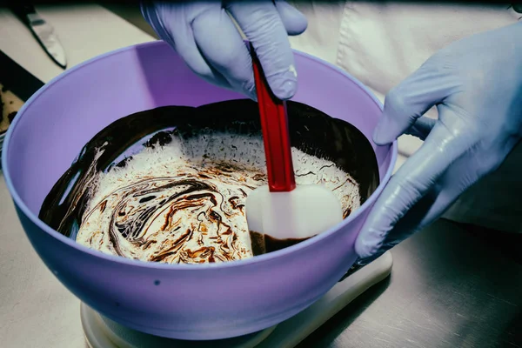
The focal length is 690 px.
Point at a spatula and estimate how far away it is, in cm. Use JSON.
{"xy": [282, 193], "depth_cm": 48.7}
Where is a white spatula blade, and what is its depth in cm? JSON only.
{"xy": [292, 211], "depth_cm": 47.5}
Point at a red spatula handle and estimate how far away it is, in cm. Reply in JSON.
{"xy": [274, 134], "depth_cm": 46.3}
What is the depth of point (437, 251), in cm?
55.7
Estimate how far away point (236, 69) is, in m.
0.47
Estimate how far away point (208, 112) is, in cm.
57.1
